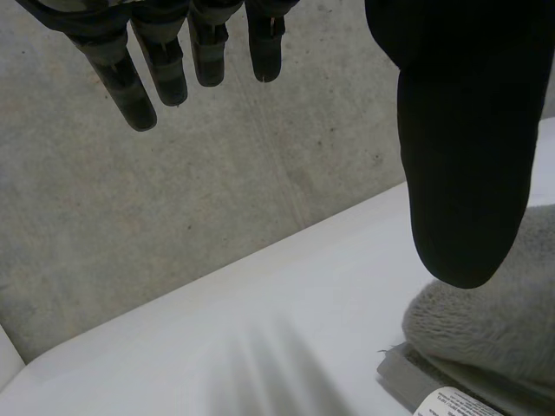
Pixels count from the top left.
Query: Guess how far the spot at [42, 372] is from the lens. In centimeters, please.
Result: The spot at [42, 372] is at a depth of 52.5 cm.
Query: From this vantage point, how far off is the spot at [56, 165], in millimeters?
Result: The spot at [56, 165] has a depth from the camera of 595 mm.
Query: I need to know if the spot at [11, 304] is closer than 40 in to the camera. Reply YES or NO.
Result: YES.
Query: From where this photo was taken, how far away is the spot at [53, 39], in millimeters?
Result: The distance from the camera to the spot at [53, 39] is 576 mm.
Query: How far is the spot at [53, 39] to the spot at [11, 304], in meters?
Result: A string stretched from the spot at [53, 39] to the spot at [11, 304] would measure 0.468 m.
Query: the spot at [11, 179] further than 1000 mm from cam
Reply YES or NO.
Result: NO.
